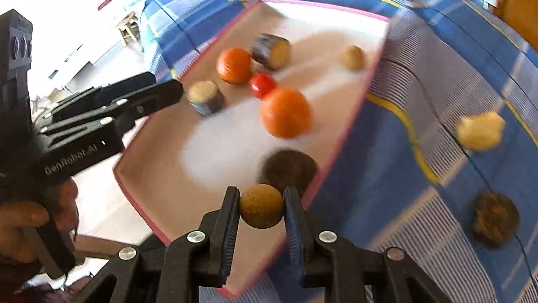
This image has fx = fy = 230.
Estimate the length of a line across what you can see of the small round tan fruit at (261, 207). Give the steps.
True size ≈ 2.4 cm
Edge pixels: (261, 183), (261, 229)
Size in pixels = 229 − 183 = 46 px
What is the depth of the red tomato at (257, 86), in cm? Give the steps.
True size ≈ 2.4 cm
Edge pixels: (251, 92), (270, 76)
Size in pixels = √((270 − 251)² + (92 − 76)²) = 25 px
Depth = focal length × true size ÷ size in pixels = 230 × 2.4 ÷ 25 = 22.1 cm
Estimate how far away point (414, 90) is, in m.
0.166
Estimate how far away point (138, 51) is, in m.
1.604
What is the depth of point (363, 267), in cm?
6.5
